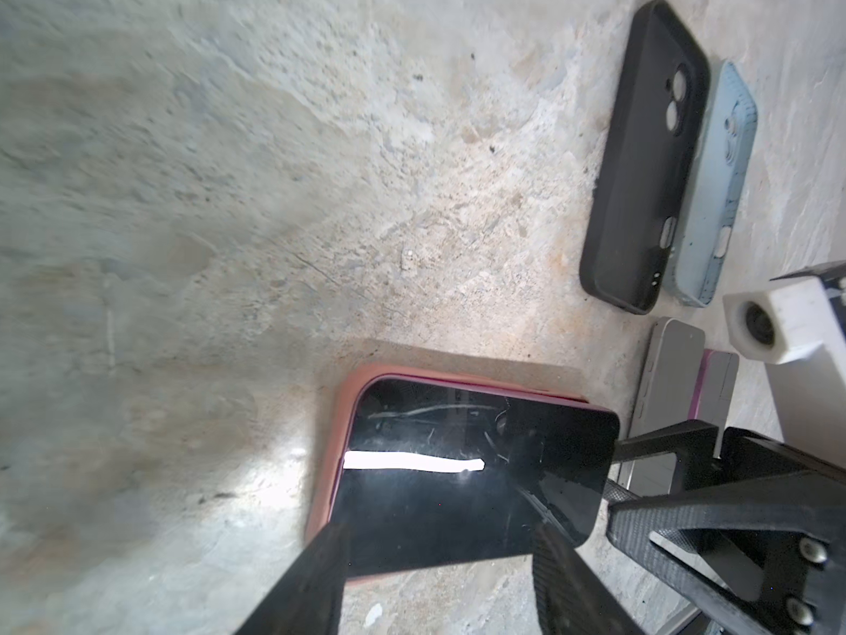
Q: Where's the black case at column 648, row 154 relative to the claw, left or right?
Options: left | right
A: right
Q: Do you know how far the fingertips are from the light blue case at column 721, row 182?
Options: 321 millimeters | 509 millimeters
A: 321 millimeters
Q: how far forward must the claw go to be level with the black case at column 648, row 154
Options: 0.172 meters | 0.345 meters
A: 0.172 meters
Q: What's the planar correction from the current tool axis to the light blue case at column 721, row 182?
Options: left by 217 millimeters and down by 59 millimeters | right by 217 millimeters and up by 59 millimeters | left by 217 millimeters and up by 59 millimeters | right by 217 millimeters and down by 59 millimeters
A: right by 217 millimeters and up by 59 millimeters
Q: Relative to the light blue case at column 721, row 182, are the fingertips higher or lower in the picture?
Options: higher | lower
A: lower
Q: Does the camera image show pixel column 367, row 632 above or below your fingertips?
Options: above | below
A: below
